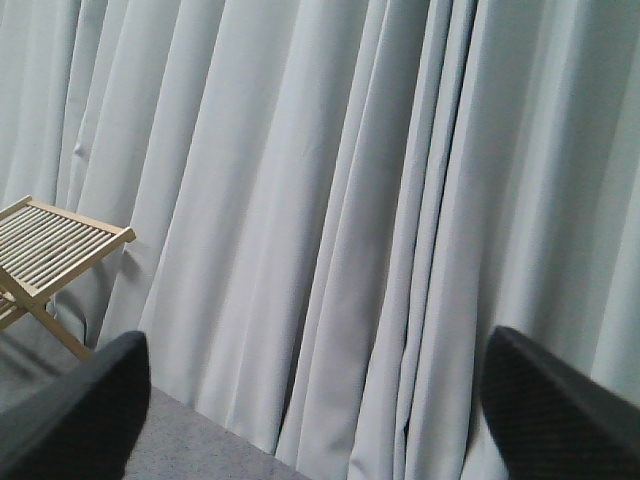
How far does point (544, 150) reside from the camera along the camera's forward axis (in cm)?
56.5

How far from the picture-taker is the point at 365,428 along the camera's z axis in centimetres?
66.1

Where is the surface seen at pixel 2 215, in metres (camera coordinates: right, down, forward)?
(-0.716, -0.031, 1.102)

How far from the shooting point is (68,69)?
1122 mm

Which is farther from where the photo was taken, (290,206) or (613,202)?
(290,206)

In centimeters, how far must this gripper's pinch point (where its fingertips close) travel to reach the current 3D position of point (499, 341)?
4.0

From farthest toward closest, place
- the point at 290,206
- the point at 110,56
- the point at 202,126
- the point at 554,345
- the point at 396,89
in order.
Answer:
1. the point at 110,56
2. the point at 202,126
3. the point at 290,206
4. the point at 396,89
5. the point at 554,345

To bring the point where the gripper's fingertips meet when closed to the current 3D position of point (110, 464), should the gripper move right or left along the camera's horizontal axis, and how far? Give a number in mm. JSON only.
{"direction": "left", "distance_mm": 41}

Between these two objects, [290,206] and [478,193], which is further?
[290,206]

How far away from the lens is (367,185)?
69.0cm

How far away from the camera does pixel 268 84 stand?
2.787 feet

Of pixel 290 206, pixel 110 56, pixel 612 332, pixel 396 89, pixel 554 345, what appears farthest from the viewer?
pixel 110 56

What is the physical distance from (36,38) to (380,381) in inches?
44.96

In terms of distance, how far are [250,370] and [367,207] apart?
32.2 centimetres

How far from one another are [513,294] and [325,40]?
1.501ft

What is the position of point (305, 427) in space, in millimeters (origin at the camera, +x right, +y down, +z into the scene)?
(-26, 284, 706)

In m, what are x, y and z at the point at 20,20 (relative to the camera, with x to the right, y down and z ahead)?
(-0.746, -0.513, 1.211)

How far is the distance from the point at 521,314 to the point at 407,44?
392 mm

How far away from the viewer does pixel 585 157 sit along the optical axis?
56.4 centimetres

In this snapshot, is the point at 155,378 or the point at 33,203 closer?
the point at 155,378

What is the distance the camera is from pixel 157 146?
933 millimetres

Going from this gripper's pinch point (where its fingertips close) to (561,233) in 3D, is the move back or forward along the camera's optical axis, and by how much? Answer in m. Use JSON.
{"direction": "forward", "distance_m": 0.446}

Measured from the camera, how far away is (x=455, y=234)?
0.603 metres

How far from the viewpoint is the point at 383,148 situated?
69.4cm

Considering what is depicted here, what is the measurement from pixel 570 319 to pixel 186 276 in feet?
2.010

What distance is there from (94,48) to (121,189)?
0.361m

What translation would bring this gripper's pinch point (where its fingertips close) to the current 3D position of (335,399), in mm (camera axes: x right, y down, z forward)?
(16, 209, 577)
